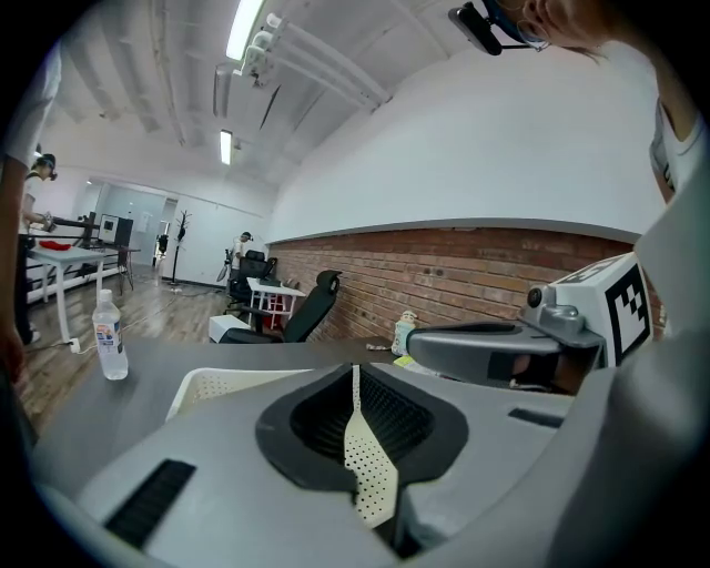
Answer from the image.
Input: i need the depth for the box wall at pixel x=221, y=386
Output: Around 202 millimeters.
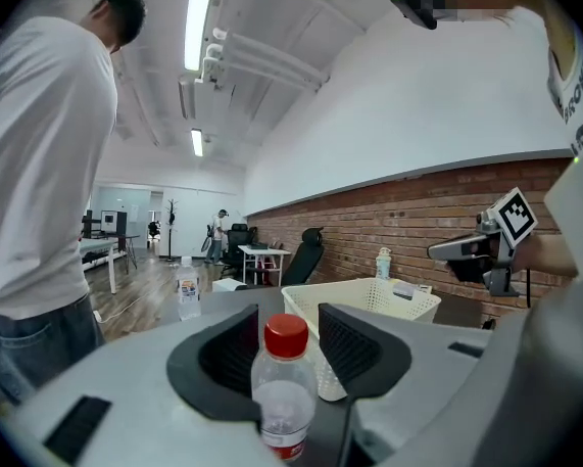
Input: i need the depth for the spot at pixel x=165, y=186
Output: Around 3628 millimeters.
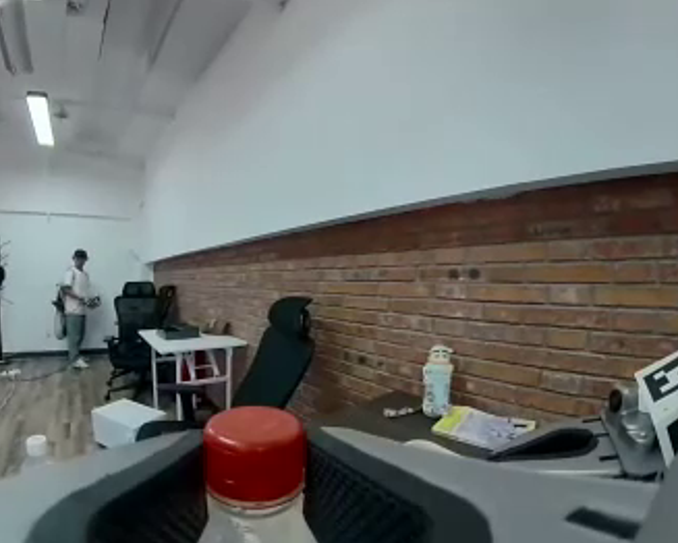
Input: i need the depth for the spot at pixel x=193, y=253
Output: Around 2675 millimeters.
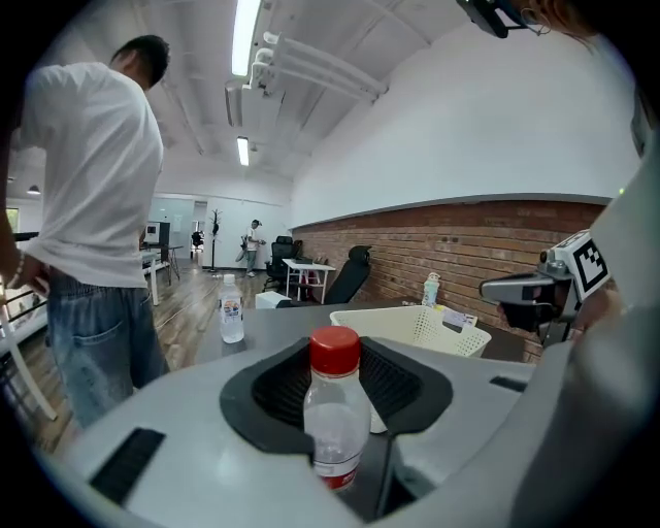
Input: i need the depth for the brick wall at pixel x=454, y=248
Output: Around 826 millimeters.
